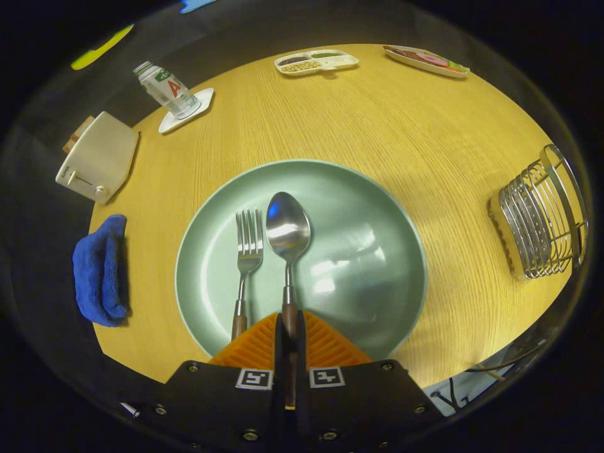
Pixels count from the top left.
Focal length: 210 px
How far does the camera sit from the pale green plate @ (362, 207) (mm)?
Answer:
around 152 mm
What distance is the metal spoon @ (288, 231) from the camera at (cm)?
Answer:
around 16 cm
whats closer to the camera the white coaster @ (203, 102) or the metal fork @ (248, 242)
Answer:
the metal fork
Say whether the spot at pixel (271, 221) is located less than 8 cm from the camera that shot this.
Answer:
no
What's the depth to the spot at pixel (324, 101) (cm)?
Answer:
around 24 cm
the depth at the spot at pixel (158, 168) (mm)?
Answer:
around 265 mm
